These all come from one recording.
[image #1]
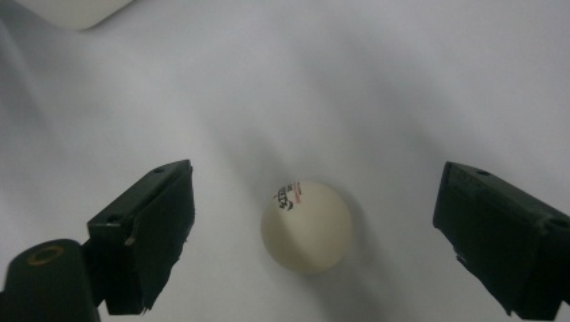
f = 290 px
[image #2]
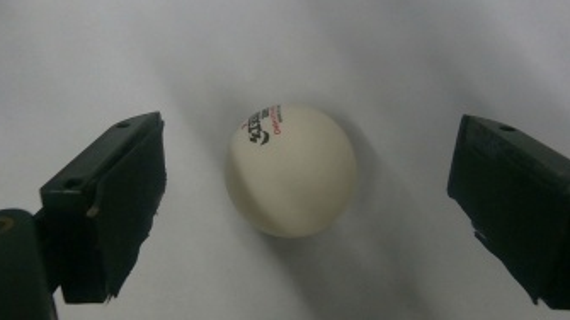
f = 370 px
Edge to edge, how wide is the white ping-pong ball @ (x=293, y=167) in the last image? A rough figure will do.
Roughly 37 mm.
